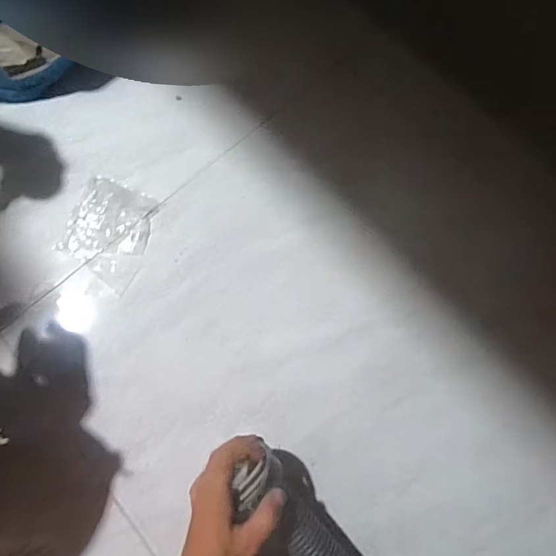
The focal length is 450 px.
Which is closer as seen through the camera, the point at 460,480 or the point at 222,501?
the point at 222,501

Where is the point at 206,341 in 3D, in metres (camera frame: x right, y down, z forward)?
(-0.088, 0.072, 0.554)

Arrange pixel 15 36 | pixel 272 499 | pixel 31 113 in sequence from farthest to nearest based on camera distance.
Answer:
1. pixel 31 113
2. pixel 15 36
3. pixel 272 499

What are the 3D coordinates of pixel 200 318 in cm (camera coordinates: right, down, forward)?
(-9.7, 4.6, 56.2)

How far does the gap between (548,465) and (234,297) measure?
38.8cm

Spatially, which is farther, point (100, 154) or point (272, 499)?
point (100, 154)

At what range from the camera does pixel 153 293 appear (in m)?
0.57

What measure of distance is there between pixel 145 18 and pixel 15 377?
20.41 inches

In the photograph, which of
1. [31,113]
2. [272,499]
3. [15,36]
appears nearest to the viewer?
[272,499]

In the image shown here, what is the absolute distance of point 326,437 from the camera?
54.1 centimetres

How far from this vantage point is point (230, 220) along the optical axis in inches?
22.97

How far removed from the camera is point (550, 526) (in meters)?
0.52

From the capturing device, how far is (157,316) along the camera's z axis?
56.1cm

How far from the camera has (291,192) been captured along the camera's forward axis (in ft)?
1.93

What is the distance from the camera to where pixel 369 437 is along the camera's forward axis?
545mm

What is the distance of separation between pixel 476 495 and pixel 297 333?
254 mm

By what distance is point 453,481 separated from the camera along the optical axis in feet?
1.76

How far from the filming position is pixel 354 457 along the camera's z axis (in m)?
0.54

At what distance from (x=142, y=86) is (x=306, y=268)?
36.1cm

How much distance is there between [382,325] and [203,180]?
29.9 cm

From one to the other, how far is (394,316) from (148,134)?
416 mm

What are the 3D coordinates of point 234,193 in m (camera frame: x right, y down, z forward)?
(-0.061, -0.117, 0.596)

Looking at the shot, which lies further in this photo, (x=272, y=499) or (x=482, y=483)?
(x=482, y=483)
